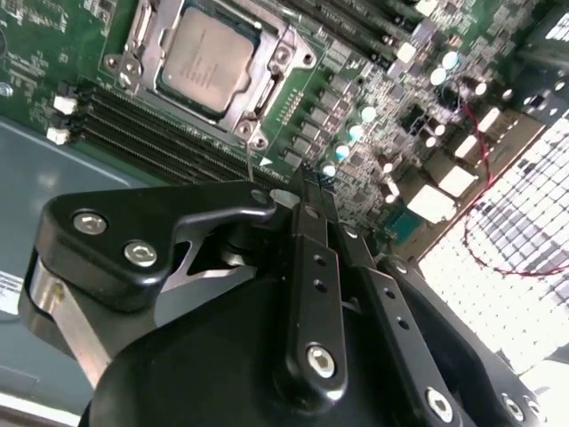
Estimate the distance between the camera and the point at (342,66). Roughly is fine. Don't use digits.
nineteen centimetres
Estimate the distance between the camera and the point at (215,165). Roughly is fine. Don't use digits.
twenty-two centimetres
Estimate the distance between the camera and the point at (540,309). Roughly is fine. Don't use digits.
thirteen centimetres
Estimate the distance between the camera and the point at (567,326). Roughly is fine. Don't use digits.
twelve centimetres
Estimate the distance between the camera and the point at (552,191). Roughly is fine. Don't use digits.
fifteen centimetres
